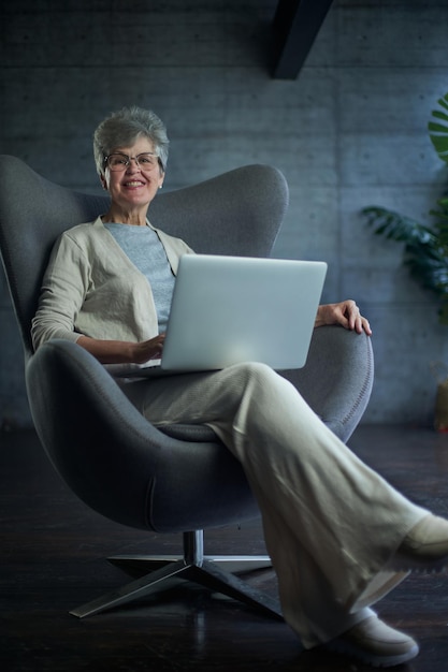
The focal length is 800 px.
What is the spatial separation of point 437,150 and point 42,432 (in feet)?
12.3

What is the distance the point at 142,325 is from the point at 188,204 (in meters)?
0.58

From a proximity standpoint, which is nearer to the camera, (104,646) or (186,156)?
(104,646)

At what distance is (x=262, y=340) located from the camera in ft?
5.67

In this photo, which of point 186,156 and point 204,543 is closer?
point 204,543

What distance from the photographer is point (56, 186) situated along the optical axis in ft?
7.62

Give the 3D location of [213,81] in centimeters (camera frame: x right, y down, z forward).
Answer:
(-7, -176, 555)

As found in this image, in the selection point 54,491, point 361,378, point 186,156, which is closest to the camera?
point 361,378

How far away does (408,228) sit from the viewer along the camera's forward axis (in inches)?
214

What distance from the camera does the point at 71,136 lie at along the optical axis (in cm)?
550

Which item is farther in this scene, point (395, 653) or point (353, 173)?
point (353, 173)

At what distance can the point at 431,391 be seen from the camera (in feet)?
18.3

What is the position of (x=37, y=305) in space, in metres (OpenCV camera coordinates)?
(-0.50, -0.08, 2.15)

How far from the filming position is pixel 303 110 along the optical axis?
554 centimetres

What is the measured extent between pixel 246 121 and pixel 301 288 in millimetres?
4058

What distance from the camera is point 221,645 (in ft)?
5.36

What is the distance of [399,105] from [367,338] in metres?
4.00

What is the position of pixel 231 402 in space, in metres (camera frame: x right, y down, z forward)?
(0.02, 0.13, 1.64)

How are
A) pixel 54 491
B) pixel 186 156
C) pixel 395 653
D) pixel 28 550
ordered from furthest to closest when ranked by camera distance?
1. pixel 186 156
2. pixel 54 491
3. pixel 28 550
4. pixel 395 653

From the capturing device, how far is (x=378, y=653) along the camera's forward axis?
1.52 m

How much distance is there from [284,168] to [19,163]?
3.51m

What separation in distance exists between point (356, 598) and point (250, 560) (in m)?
0.74

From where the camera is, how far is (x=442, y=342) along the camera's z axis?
5.54 metres
